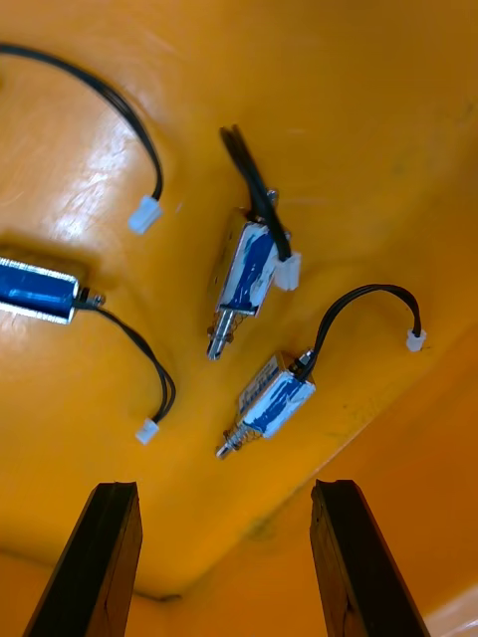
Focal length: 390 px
**Question:** Of pixel (314, 427) and pixel (180, 74), which sits deeper in the scene?
**Answer:** My answer is pixel (314, 427).

**Question:** Tell me the distance from the camera to pixel (184, 64).
**Answer:** Depth: 10.5 centimetres.

**Question:** Which is the far one, pixel (30, 417) or pixel (394, 70)?
**Answer:** It's pixel (30, 417).

